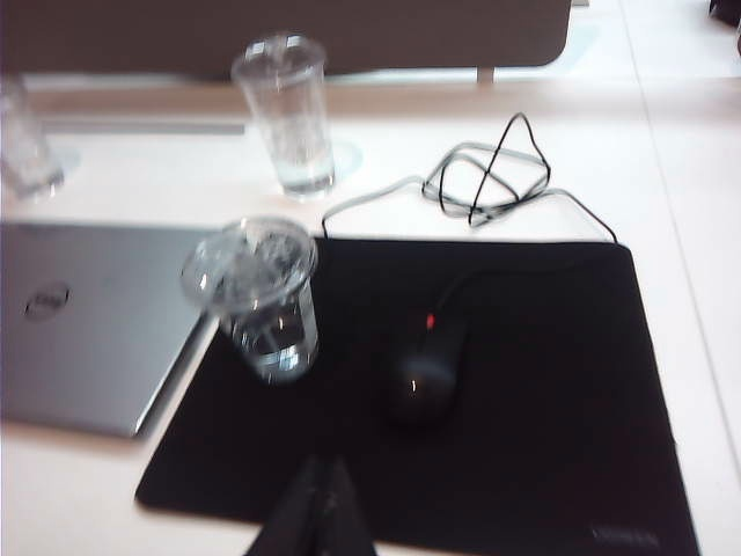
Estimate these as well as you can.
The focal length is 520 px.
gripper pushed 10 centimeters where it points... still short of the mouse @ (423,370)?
yes
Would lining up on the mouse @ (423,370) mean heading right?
yes
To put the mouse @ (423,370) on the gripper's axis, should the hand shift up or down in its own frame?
down
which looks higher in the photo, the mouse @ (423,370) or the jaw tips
the mouse @ (423,370)
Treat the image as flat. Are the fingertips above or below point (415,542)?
above
